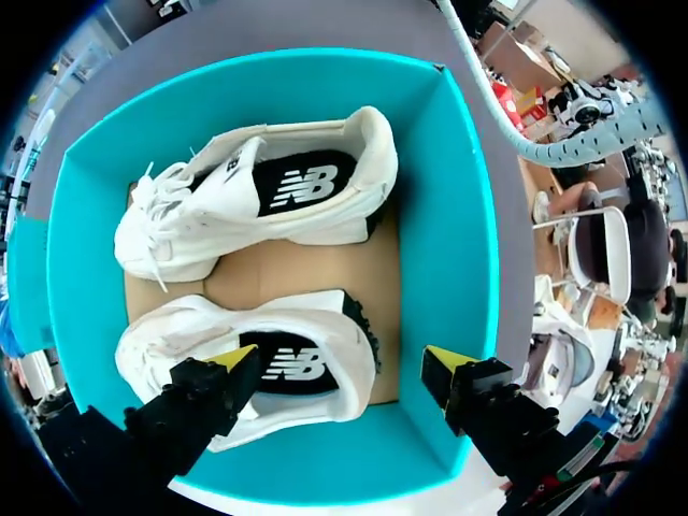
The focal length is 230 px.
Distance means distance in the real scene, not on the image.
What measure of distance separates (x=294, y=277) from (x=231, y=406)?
0.16 meters

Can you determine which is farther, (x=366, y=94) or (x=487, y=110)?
(x=487, y=110)

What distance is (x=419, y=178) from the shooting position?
0.17m

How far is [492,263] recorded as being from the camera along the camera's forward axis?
0.322 feet

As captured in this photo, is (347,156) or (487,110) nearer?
(347,156)

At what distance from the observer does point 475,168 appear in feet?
0.33

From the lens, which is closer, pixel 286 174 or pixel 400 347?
pixel 286 174

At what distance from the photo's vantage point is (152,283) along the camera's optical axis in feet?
0.67

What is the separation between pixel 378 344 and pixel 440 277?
11.2 centimetres

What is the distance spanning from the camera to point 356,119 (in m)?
0.12

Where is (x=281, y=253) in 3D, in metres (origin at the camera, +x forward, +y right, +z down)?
(0.221, -0.061, -0.010)

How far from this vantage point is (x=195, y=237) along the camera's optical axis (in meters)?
0.13

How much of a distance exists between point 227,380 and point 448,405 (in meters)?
0.09

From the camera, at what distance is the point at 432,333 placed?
159mm

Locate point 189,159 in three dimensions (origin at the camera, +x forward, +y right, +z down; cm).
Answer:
(19.4, -17.1, -11.6)

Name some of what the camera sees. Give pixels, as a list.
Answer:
- shoe (313, 333)
- dark insole (296, 363)
- shoebox (97, 214)

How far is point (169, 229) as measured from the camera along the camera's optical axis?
0.13m

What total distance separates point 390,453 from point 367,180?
0.20 meters
